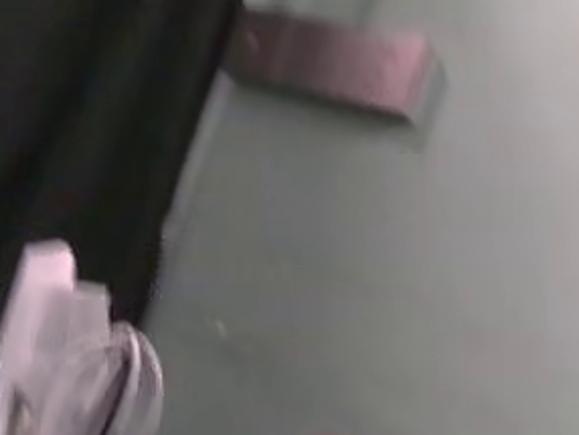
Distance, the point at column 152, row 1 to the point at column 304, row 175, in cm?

Close to 25.9 cm.

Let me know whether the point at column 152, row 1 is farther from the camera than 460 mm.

Yes

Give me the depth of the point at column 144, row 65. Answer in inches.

It's roughly 38.1 in from the lens.

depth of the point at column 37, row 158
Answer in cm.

The depth is 92.8 cm.

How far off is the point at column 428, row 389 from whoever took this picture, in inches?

31.8 in, roughly.

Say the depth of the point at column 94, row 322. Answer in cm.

The depth is 35.5 cm.

